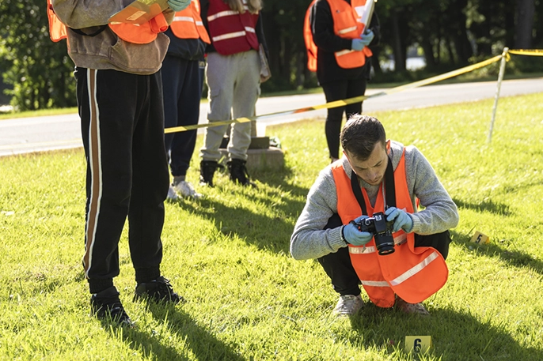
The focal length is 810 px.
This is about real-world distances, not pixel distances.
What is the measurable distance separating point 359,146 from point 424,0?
34.9 meters

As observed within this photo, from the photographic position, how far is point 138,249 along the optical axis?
14.2 ft

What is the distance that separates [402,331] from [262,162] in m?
4.18

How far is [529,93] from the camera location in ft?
58.3

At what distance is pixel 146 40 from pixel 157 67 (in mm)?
193

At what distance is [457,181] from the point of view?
7.54 m

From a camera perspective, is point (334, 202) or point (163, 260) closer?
point (334, 202)

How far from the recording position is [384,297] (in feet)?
13.7

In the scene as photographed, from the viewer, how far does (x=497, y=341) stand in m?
3.87

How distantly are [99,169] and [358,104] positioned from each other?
12.8 feet

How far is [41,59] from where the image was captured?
30927 mm

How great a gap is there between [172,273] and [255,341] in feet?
3.85

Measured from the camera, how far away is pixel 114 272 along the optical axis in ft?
13.6

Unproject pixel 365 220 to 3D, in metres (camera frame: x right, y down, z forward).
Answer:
(0.44, 0.19, 3.79)

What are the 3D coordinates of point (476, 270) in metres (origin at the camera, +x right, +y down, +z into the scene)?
(1.25, 0.55, 4.96)

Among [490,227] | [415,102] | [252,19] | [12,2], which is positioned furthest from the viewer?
[12,2]

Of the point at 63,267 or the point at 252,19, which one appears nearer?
the point at 63,267

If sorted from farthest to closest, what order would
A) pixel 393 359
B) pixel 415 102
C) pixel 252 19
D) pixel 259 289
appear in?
pixel 415 102
pixel 252 19
pixel 259 289
pixel 393 359

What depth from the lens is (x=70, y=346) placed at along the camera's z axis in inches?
147

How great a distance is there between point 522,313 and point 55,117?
41.0 ft

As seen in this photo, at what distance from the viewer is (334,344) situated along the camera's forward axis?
384 cm

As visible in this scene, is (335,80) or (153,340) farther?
(335,80)

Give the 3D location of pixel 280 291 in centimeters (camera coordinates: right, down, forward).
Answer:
(5, 62, 455)
